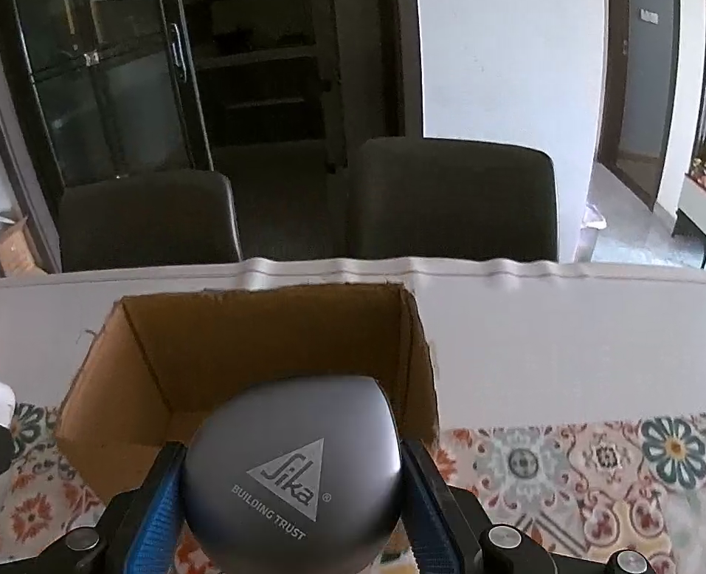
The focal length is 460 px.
Is the spot at pixel (271, 145) less than 200cm out from the lens? (yes/no)
Answer: No.
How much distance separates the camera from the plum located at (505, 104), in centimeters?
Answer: The camera can't see the plum from here.
what is distance between the spot at pixel (487, 117) and the spot at pixel (347, 312)
(Unit: centimeters)
Answer: About 119.2cm apart.
Find any box. Give the pixel, then the depth in centimeters.
Answer: (137, 371), 34.2cm
